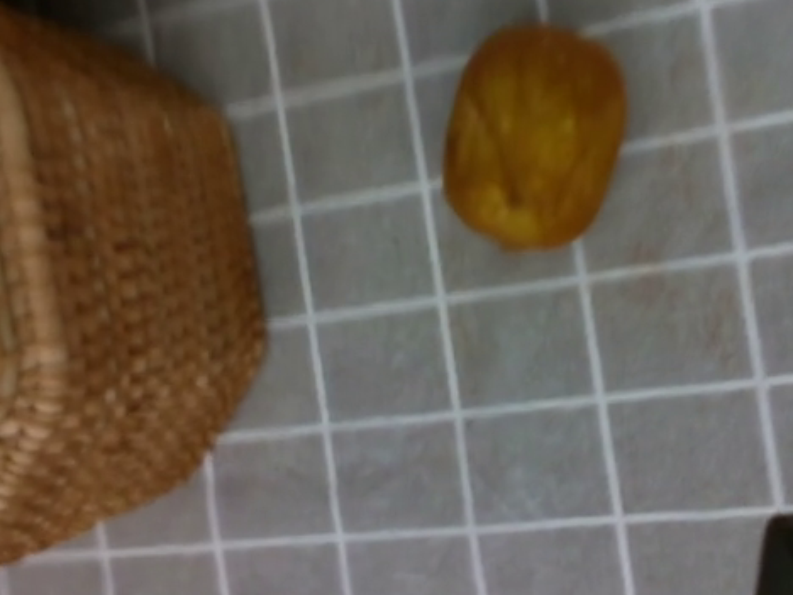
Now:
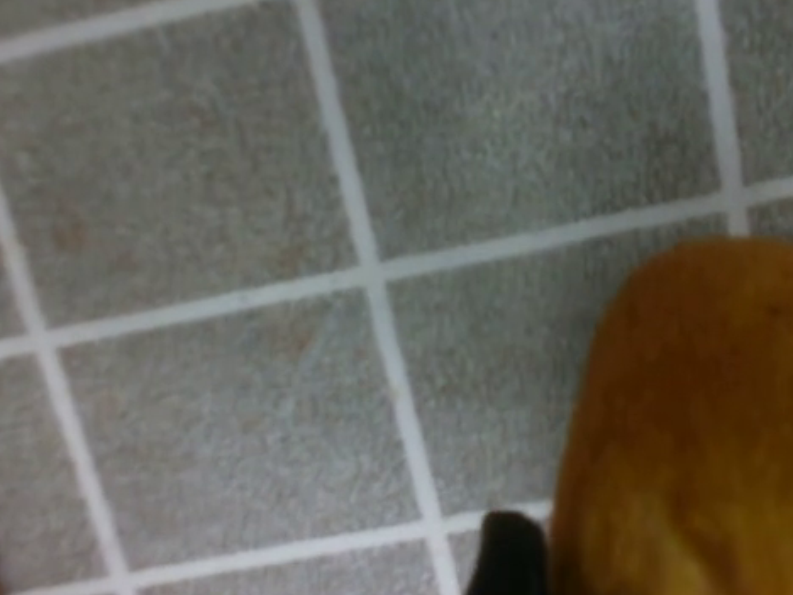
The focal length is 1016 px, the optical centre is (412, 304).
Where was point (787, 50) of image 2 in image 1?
out of view
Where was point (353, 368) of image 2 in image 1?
[353, 143]
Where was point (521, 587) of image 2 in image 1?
on the gripper
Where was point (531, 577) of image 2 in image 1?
on the gripper
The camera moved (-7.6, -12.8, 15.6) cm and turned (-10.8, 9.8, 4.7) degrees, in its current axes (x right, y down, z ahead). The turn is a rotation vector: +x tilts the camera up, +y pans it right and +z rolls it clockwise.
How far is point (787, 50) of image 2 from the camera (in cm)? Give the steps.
Match in image 1: out of view, so can't triangulate
Depth by eye ~ 15.8 cm
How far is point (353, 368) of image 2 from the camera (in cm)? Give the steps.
Match in image 1: (353, 143)
Lens distortion: small
With the camera's turn undone = (353, 143) rotated by (10.8, -9.8, -4.7) degrees = (145, -56)
Disparity in y = -56 - 368 = -424 px
Pixels from centre = -56 - 304 = -360 px
Depth = (focal length * move down - pixels from centre * move ahead) / disparity = (1016 * (-12.8) - (-360) * 15.6) / (-424) = (-13004.8 - (-5616)) / (-424) = -7388.8 / (-424) = 17.4 cm
